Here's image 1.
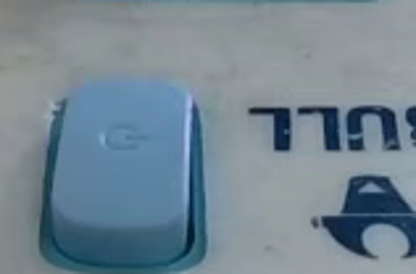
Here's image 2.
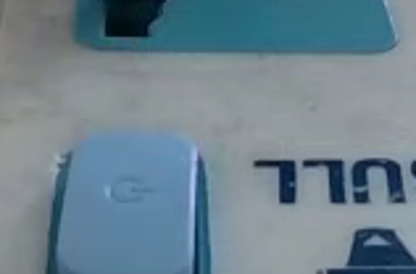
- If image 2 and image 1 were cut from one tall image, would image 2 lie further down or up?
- up
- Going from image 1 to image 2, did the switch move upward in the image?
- no
